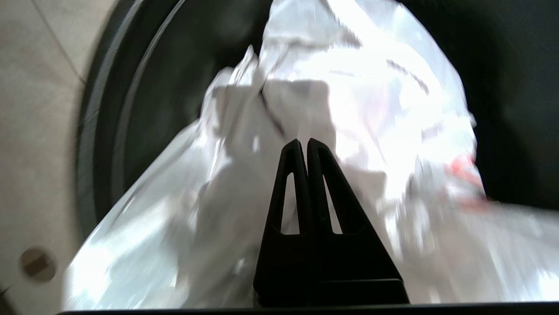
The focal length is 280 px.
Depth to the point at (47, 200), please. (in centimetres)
approximately 42.0 centimetres

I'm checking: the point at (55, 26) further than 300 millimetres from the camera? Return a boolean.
true

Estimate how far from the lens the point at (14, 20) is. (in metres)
approximately 0.390 metres

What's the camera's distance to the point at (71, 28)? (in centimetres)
approximately 37.2 centimetres

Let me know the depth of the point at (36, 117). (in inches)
approximately 15.9 inches

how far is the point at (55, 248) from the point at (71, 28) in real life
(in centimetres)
approximately 32.0 centimetres

